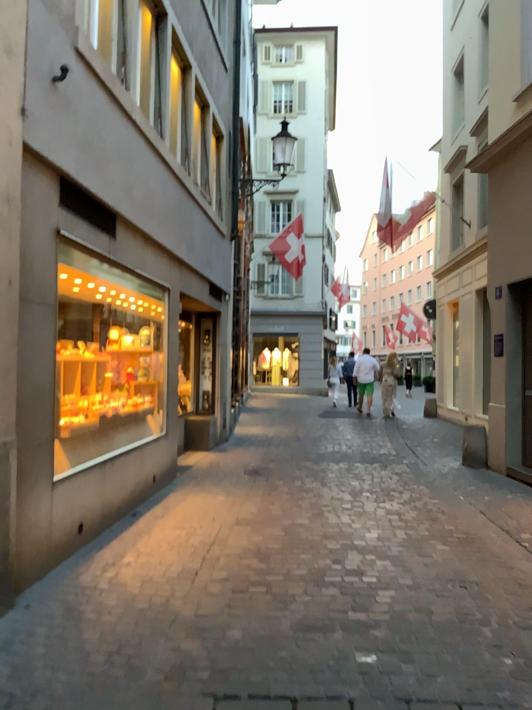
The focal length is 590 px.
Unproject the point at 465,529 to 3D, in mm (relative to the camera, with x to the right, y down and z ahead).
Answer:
(1629, 1480, 4816)

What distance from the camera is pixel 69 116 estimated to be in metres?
3.89

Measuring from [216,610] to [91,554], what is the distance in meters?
1.16

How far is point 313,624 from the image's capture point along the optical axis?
310 centimetres

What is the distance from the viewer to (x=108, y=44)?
178 inches

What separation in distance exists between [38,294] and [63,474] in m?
1.30

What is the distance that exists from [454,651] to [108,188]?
12.6ft

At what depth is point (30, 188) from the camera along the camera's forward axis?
3311 millimetres

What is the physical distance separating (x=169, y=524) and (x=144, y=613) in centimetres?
162

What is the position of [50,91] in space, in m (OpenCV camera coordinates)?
(-1.30, -1.55, 3.59)

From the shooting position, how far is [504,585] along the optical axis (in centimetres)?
369

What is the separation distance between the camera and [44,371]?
11.0 ft

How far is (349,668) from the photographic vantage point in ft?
8.69

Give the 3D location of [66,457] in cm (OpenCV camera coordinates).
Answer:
(-140, 78, 417)

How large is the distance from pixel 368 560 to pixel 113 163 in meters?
3.54

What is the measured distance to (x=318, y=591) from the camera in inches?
140

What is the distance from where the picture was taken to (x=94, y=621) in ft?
10.0

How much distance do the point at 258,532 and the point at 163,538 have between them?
2.46ft
